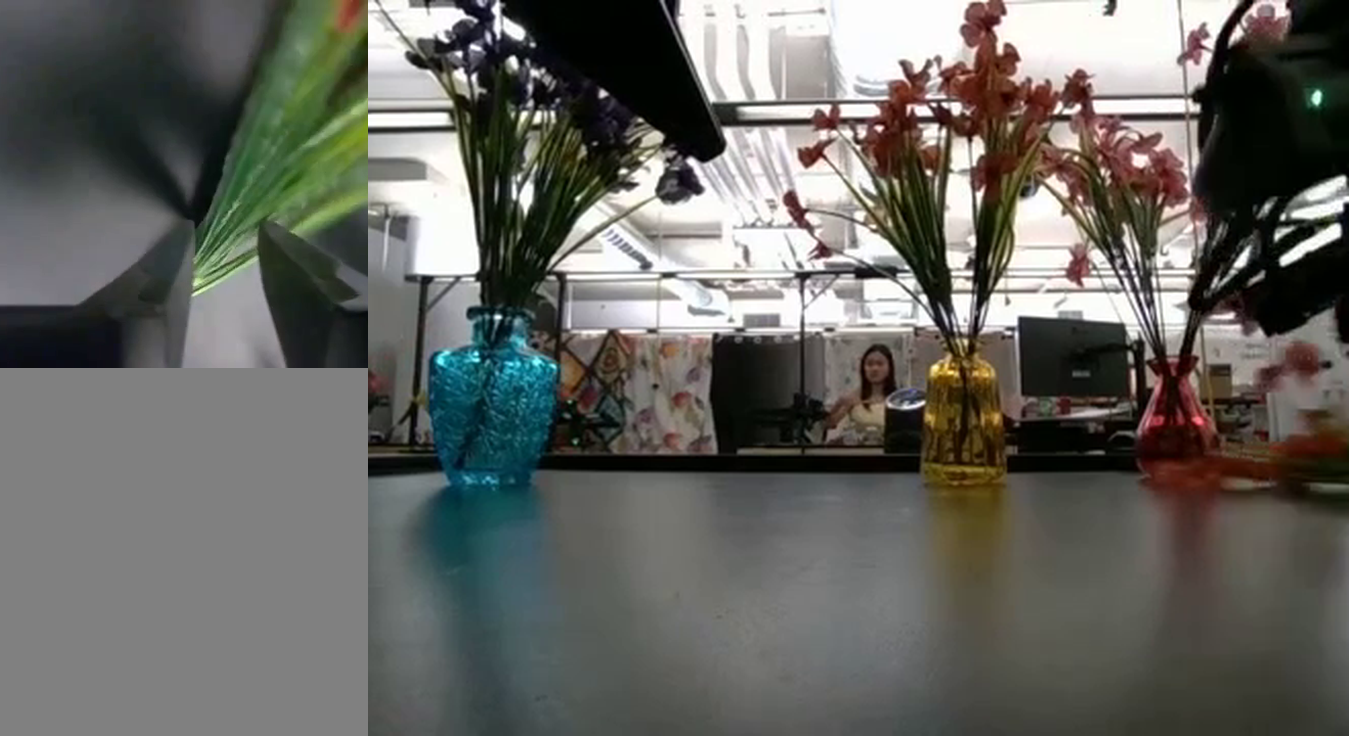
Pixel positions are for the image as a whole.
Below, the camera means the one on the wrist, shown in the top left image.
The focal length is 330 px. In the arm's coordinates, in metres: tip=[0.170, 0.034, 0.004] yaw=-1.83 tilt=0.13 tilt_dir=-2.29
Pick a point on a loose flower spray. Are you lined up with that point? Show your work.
Loose flower spray: pixel (316, 153)
Where the gripper would land: (228, 224)
Error right in the image ≈ 0.031 m
Error up in the image ≈ 0.025 m
Image right, in the arm's axes = (cos(yaw), sin(yaw)) = (cos(-1.83), sin(-1.83)) = (-0.256, -0.967)
Image up, in the arm's axes = (-sin(yaw), cos(yaw)) = (0.967, -0.256)
Move = error right × image right + error up × image up = 0.031 × (-0.256, -0.967) + 0.025 × (0.967, -0.256) = (0.016, -0.036) m
New position = tip + move = (0.170, 0.034) + (0.016, -0.036) = (0.186, -0.002) m
Distance to move = √(0.016² + (-0.036)²) = 0.039 m
Lined up (within 0.02 m)? 0.039 ≥ 0.02, so no
